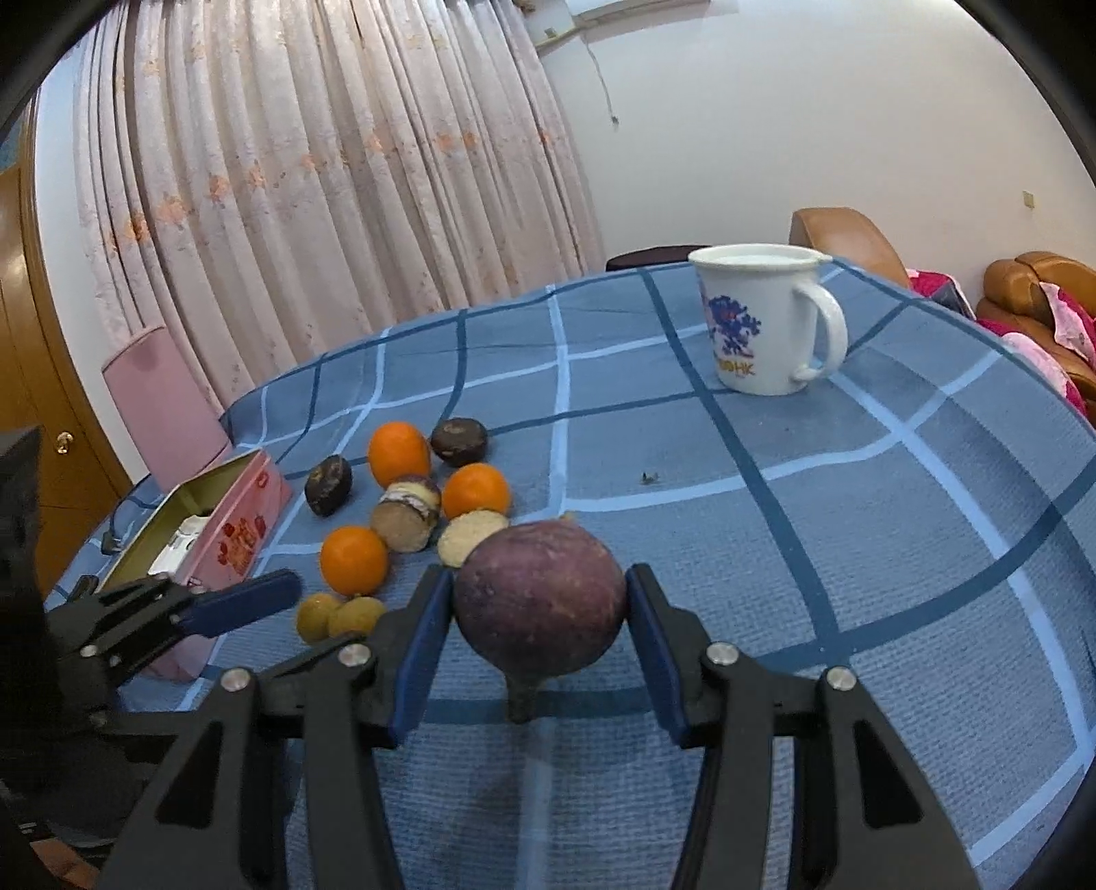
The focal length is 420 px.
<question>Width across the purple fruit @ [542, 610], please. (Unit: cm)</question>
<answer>4.4 centimetres</answer>
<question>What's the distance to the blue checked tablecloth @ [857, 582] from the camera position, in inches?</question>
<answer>4.9 inches</answer>
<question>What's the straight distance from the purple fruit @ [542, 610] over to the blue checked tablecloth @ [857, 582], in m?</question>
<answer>0.128 metres</answer>
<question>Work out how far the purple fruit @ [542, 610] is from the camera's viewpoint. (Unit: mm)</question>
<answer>95 millimetres</answer>
